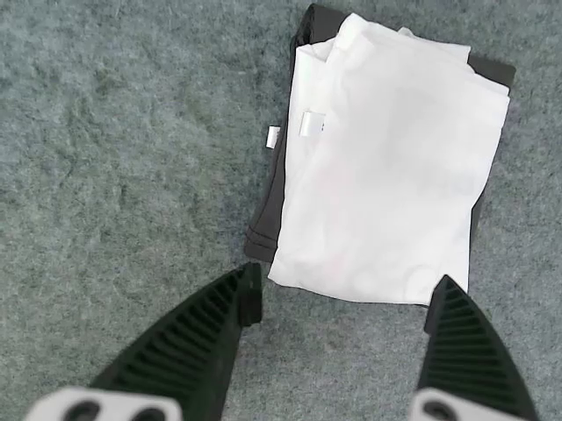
Of the pair pixel 149,353 and the folded dark shirt @ 278,201, the one farther out is the folded dark shirt @ 278,201.
Seen from the camera, the folded white shirt @ 391,184 lies at a depth of 24 centimetres.
The camera depth at pixel 236,173 is 27 centimetres.
